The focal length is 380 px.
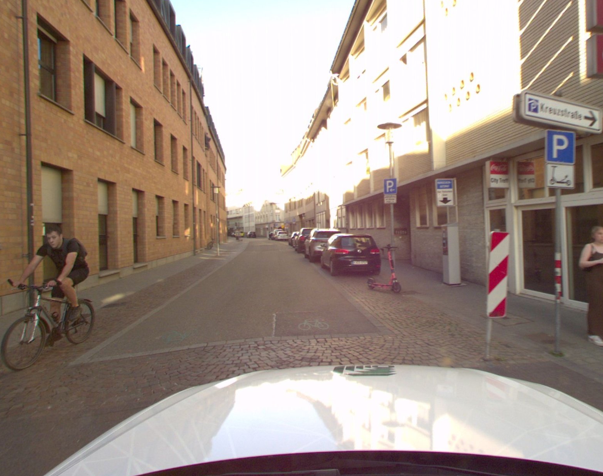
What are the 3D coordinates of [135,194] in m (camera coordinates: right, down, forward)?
(-7.07, -1.91, 17.73)

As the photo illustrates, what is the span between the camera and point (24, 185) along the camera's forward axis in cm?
989

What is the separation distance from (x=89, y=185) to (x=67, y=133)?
69.7 inches

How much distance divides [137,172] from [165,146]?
4780 mm

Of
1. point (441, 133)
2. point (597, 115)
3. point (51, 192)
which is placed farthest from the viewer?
point (51, 192)

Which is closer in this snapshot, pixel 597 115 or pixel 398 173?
pixel 597 115

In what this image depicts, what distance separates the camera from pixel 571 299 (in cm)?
630

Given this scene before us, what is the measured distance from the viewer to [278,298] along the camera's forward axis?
8813mm

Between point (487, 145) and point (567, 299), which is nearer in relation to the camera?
point (567, 299)

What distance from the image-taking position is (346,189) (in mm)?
24953

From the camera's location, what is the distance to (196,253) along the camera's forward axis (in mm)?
27779

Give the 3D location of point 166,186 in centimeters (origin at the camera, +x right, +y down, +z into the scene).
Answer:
(-695, -273, 2126)

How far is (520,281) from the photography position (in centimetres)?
779

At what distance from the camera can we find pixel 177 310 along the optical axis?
27.4 ft

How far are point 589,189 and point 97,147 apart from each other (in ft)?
46.4

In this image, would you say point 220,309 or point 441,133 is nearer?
point 220,309

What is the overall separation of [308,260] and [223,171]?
45.4m

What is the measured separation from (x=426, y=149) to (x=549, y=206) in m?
5.83

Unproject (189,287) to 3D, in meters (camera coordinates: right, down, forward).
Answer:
(-3.22, 1.46, 11.97)

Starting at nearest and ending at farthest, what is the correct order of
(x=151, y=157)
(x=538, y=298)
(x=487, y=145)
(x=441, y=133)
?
(x=538, y=298) → (x=487, y=145) → (x=441, y=133) → (x=151, y=157)

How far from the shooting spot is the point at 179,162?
80.0ft

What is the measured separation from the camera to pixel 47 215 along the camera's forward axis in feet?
37.1

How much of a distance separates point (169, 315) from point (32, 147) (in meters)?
5.55
